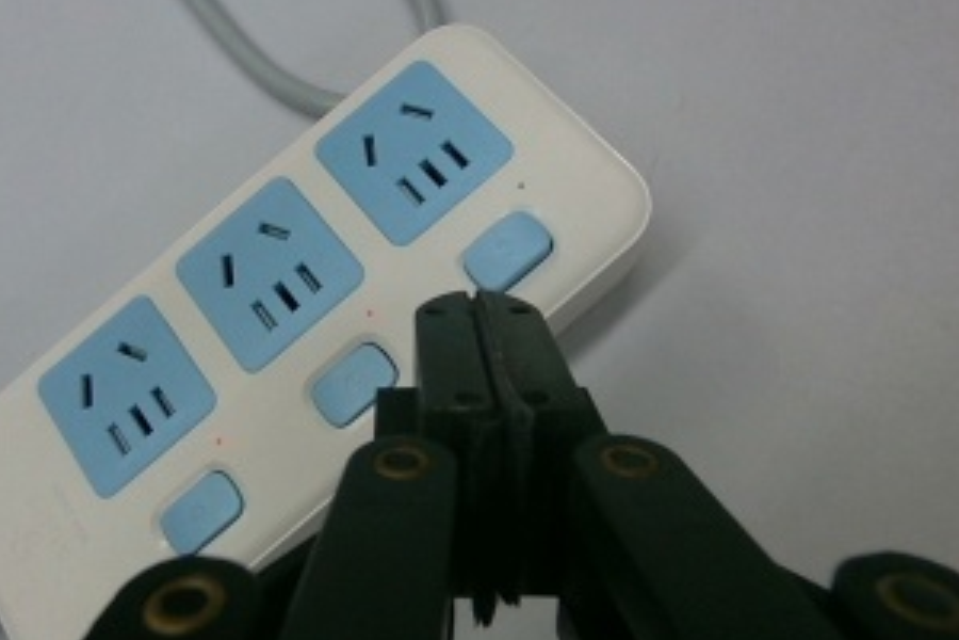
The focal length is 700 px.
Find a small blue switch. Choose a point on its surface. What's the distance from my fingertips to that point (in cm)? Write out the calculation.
Where the fingertips would meet: pixel (474, 347), depth: about 11.4 cm
Small blue switch: pixel (350, 388), depth: about 14.5 cm
Forward = object depth - fingertip depth = 14.5 - 11.4 = 3.1 cm
Right of the fingertips: about -2.3 cm
Down from the fingertips: about 1.1 cm
Total distance = sqrt(forward^2 + right^2 + down^2) = sqrt(3.1^2 + (-2.3)^2 + 1.1^2) = 4.0 cm
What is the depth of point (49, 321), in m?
0.198
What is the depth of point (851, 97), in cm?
17.1
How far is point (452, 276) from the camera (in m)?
0.147
